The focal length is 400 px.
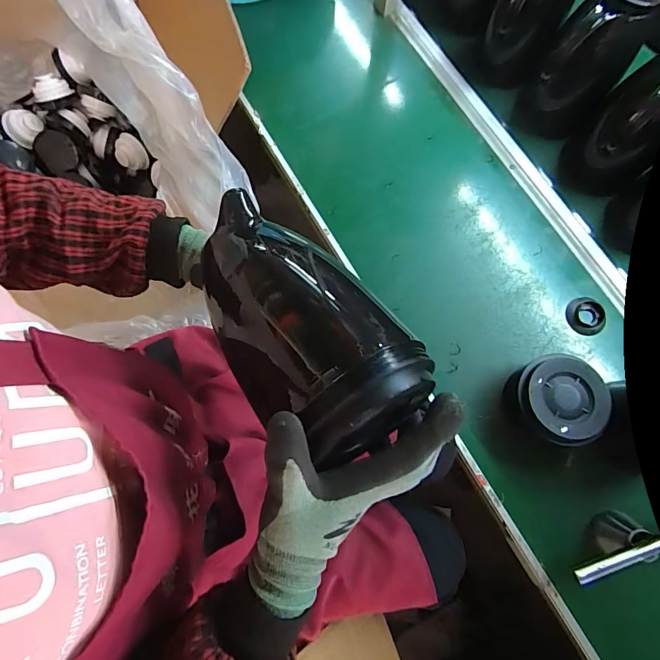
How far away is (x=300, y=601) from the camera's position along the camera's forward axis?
264 millimetres

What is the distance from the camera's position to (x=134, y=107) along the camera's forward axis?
2.135ft

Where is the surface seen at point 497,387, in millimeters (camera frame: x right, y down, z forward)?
(257, 88, 606)

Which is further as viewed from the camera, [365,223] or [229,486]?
[365,223]

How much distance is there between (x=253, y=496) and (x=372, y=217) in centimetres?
47.0

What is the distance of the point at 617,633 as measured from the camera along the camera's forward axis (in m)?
0.564

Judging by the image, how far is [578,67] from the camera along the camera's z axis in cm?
63.2

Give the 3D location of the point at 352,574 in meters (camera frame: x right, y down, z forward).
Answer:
(0.029, 0.312, 0.506)

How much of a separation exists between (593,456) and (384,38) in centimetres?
84.0

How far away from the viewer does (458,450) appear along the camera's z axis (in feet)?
1.887

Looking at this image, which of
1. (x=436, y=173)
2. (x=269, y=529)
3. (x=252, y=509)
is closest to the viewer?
(x=269, y=529)

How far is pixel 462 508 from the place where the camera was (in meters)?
1.168

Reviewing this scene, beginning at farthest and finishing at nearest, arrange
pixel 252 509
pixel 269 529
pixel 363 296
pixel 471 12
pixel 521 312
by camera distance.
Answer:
pixel 471 12 → pixel 521 312 → pixel 252 509 → pixel 363 296 → pixel 269 529

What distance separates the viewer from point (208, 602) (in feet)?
0.946

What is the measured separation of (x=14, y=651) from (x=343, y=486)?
0.173 metres

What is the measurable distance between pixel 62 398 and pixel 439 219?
1.978ft

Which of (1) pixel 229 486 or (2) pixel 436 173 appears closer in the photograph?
(1) pixel 229 486

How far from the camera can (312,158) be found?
2.311ft

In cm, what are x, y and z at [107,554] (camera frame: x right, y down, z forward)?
(-11.7, 11.8, 20.9)

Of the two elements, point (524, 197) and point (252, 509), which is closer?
point (252, 509)

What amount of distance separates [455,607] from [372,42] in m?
1.491

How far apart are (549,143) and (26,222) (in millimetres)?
811

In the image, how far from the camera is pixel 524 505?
564 millimetres
